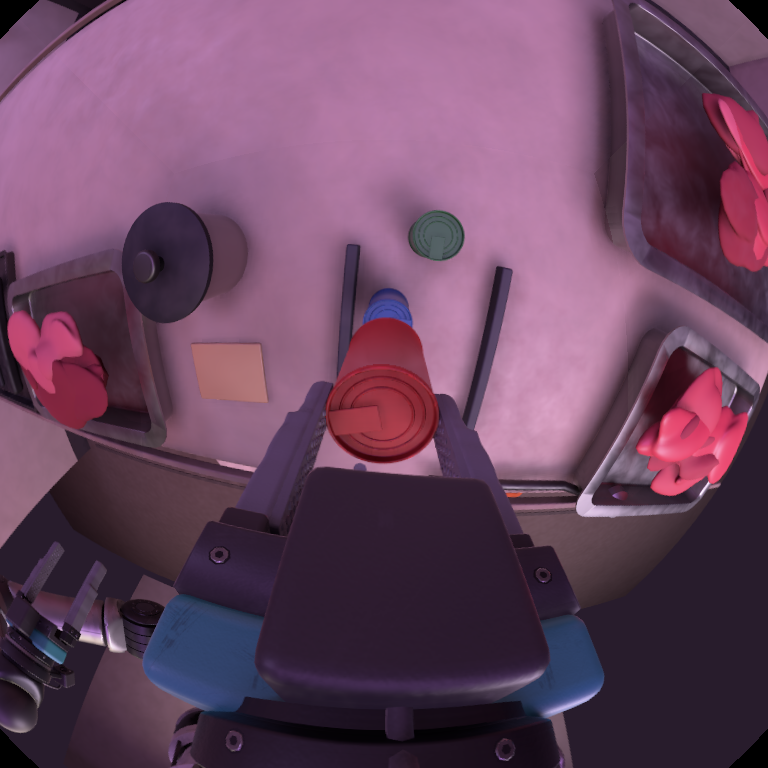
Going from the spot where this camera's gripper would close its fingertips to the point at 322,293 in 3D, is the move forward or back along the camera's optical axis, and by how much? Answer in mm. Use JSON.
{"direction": "forward", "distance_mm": 232}

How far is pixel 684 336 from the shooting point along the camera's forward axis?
324mm

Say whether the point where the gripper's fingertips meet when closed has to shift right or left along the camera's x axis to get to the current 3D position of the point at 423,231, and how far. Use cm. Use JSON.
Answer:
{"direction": "right", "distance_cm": 4.1}

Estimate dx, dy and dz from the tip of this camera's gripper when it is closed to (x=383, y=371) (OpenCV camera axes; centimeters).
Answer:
(0.1, -1.5, -3.2)

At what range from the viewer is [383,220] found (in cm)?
35.8

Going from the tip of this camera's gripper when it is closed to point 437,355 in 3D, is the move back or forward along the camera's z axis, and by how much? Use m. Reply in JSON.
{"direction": "forward", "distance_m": 0.266}

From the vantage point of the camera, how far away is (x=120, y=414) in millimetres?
470

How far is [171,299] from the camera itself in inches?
11.03

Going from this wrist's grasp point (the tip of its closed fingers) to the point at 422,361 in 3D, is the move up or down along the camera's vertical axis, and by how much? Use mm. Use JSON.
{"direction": "up", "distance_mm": 22}

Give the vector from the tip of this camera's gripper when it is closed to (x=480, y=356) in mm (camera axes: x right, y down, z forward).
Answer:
(135, -48, 250)

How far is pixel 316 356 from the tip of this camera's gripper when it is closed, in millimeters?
292

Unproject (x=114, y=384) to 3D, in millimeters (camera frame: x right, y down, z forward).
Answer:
(-548, 1, 465)

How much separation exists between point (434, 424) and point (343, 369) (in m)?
0.052

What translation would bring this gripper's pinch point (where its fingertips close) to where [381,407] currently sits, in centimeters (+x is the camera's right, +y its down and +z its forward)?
(0.0, 0.1, -2.4)

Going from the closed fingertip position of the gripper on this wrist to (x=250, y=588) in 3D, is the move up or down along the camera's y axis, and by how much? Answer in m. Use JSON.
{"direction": "down", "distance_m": 0.028}

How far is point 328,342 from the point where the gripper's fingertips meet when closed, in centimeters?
28.1

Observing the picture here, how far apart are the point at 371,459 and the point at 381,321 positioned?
9.5 centimetres

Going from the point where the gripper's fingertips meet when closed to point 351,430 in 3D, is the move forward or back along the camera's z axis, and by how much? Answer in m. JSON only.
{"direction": "back", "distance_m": 0.020}

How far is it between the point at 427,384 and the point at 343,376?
38 millimetres

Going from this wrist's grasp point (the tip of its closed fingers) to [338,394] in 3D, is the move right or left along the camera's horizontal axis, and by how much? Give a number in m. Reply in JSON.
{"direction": "left", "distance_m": 0.020}
